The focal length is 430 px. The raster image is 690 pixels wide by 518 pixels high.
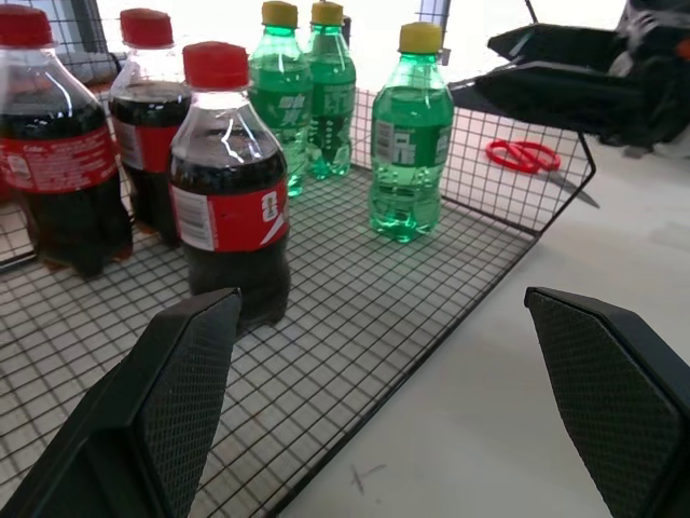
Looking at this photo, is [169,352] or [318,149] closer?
[169,352]

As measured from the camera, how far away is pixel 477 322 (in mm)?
291

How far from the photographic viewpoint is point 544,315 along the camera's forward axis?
0.10m

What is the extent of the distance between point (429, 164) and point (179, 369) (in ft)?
0.93

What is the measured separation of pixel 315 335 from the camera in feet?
0.90

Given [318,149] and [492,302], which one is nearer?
[492,302]

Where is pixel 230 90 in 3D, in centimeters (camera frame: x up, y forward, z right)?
(8.1, 20.1, -5.4)

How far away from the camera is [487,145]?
56.2cm

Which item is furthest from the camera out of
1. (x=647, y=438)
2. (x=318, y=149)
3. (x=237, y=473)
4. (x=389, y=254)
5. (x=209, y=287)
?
(x=318, y=149)

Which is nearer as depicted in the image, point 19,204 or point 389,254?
point 19,204

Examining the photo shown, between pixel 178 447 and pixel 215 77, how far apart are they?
0.574 feet

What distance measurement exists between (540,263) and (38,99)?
1.200ft

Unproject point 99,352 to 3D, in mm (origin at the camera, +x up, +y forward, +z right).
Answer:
(-54, 249, -145)

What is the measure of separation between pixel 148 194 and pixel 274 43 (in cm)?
16.1

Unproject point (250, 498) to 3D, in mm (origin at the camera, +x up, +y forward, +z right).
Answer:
(-105, 187, -42)

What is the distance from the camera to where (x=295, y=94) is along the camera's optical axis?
35.6 centimetres

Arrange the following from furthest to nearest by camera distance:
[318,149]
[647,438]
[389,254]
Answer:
[318,149]
[389,254]
[647,438]

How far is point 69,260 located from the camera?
0.28 meters

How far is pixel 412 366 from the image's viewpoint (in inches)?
9.91

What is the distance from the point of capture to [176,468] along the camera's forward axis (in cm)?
6.7

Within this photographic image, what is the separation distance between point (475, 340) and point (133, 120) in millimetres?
260

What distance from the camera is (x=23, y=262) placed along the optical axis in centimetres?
30.4

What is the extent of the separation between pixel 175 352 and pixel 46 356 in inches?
9.15
